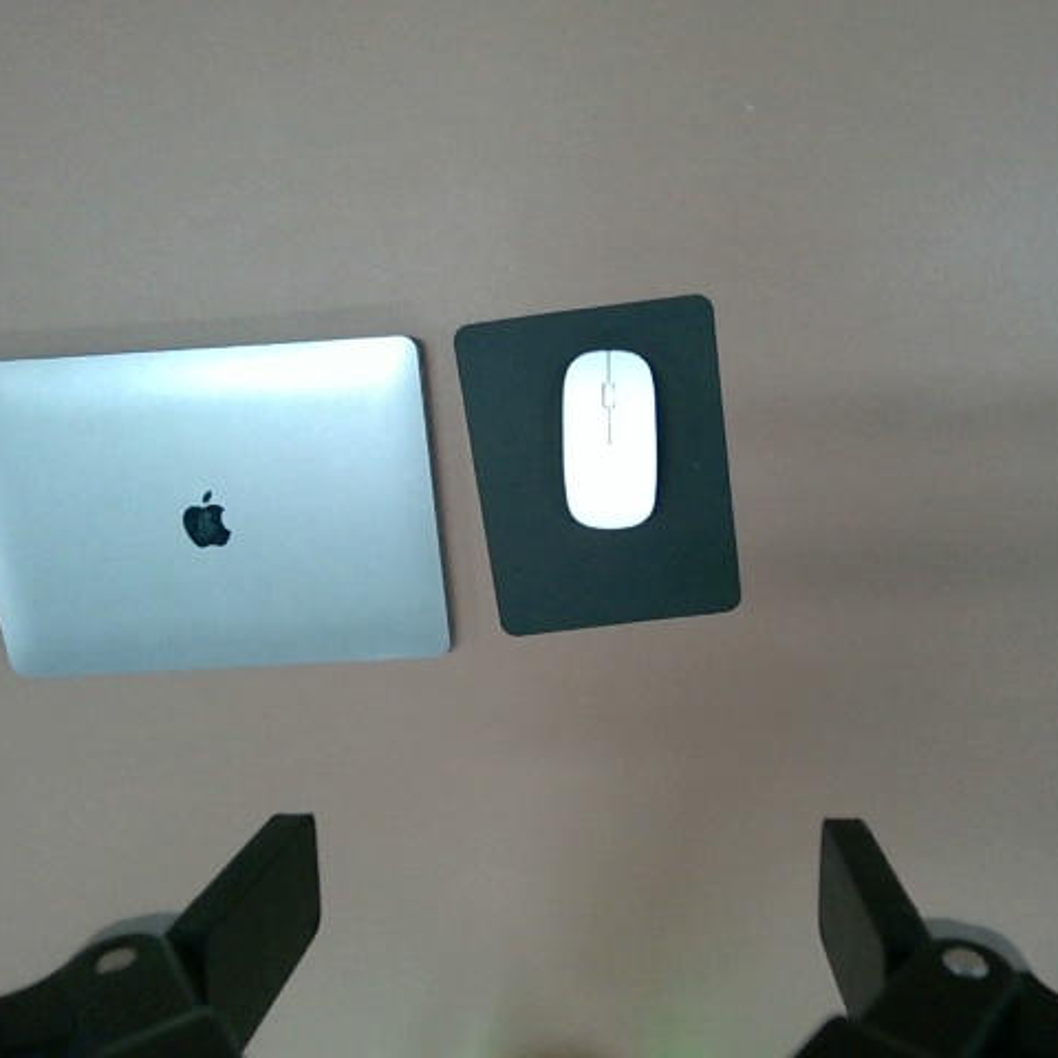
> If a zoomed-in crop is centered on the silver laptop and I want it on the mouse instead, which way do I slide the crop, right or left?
Right.
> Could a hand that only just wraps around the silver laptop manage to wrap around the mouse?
Yes.
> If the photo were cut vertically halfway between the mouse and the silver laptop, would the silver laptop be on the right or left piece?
Left.
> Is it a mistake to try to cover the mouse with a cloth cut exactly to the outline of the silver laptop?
No.
